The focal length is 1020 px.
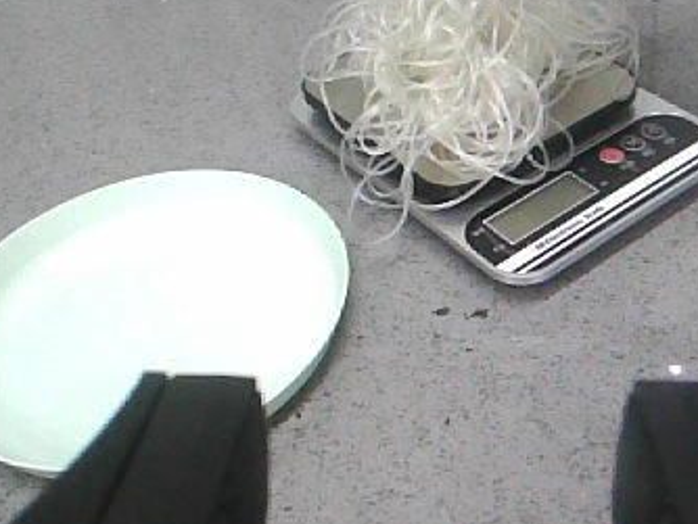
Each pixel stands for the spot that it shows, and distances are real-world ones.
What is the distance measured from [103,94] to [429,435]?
13.58 inches

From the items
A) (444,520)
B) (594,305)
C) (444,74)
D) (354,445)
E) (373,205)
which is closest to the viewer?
(444,520)

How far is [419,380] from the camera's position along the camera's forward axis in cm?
43.0

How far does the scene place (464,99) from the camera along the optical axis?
0.472 metres

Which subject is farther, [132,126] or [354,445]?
[132,126]

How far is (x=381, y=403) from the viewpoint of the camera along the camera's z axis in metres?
0.424

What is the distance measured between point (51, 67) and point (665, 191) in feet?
1.357

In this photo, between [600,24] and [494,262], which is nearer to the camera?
[494,262]

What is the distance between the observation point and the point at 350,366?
1.450 feet

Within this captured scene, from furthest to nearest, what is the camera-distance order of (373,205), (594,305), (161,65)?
(161,65), (373,205), (594,305)

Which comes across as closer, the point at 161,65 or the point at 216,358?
the point at 216,358

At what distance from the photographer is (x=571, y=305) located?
1.466ft

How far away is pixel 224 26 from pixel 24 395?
12.81 inches

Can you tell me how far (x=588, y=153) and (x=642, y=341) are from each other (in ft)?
0.360

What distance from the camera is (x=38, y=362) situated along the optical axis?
1.534 feet

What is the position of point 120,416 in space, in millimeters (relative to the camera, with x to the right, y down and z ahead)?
(-22, 15, 105)

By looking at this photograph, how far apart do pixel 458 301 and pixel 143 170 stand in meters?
0.212

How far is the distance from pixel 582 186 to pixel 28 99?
362mm

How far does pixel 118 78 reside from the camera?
65.9cm

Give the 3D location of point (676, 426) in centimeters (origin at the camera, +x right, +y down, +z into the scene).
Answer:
(3.3, 1.7, 10.2)

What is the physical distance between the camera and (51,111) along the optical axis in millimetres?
640

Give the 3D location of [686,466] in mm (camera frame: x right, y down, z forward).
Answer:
(32, 20, 96)

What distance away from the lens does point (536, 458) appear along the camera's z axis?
39.2 cm
